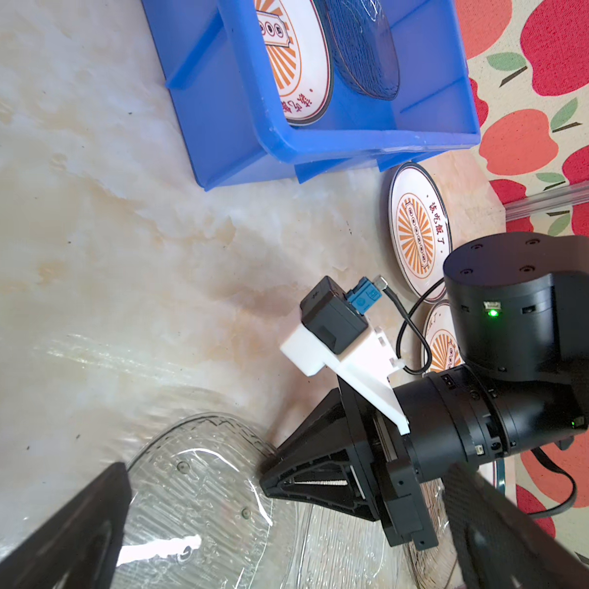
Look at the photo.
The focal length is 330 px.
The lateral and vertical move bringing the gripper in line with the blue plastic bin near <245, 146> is 2.2 centimetres left and 7.1 centimetres up.
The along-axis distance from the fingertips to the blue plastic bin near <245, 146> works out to 13.8 centimetres.
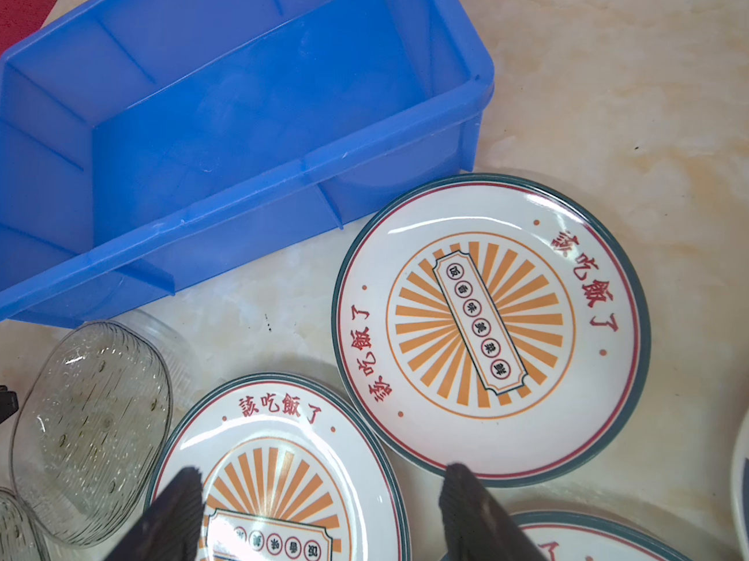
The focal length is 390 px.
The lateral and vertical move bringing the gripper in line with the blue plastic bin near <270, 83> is 4.2 centimetres left and 6.7 centimetres up.
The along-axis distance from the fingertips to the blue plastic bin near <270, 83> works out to 33.4 centimetres.
